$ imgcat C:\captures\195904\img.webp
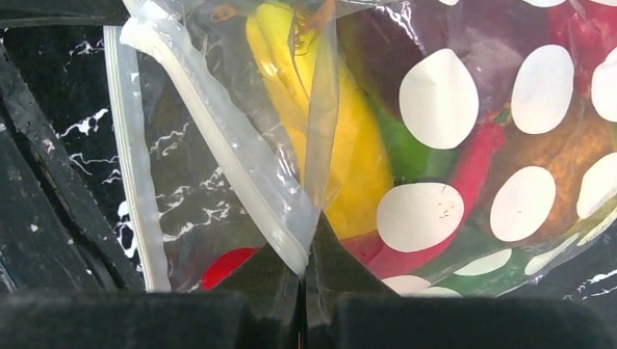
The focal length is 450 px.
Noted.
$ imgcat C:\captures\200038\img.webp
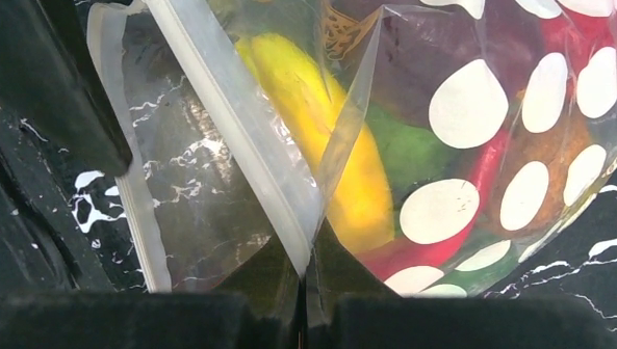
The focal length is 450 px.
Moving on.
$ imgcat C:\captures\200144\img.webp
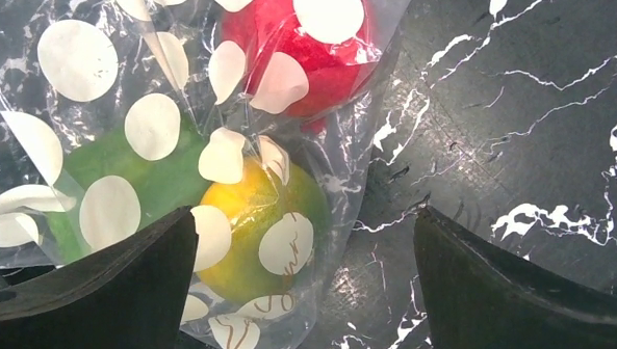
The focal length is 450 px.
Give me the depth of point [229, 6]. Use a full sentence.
Point [229, 6] sits 186 millimeters from the camera.
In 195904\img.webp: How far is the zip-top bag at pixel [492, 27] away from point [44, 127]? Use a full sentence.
Between the zip-top bag at pixel [492, 27] and point [44, 127], the distance is 304 millimeters.
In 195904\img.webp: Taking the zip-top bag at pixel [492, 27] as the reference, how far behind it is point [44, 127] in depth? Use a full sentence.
Point [44, 127] sits deeper in the scene than the zip-top bag at pixel [492, 27], by 175 millimeters.
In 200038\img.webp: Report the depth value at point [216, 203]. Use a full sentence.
The picture puts point [216, 203] at a depth of 307 millimeters.
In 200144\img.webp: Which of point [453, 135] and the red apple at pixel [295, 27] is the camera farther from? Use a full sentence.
Of the two, point [453, 135] and the red apple at pixel [295, 27], the farther is point [453, 135].
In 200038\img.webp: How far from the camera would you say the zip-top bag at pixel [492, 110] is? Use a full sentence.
By my estimate, the zip-top bag at pixel [492, 110] is 152 millimeters from the camera.
